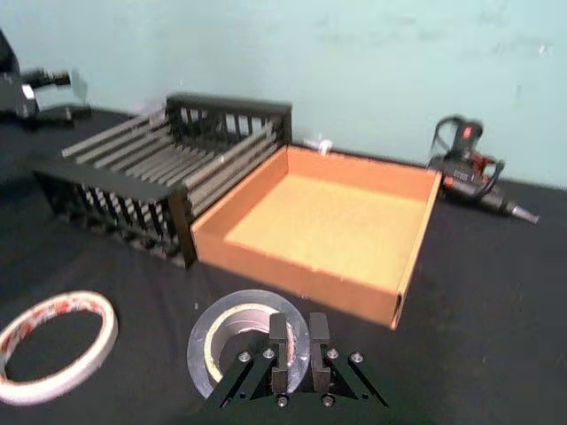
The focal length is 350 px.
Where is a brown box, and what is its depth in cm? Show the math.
Position in the image: (328, 227)
Opposite edges: (228, 194), (417, 251)
Size in pixels = sqrt((417 - 228)^2 + (251 - 194)^2) = 197 px
True size: about 19.9 cm
Distance from the camera = focal length * true size / size in pixels = 350 * 19.9 / 197 = 35.4 cm
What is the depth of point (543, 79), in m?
0.384
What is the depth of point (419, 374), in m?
0.243
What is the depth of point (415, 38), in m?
0.425
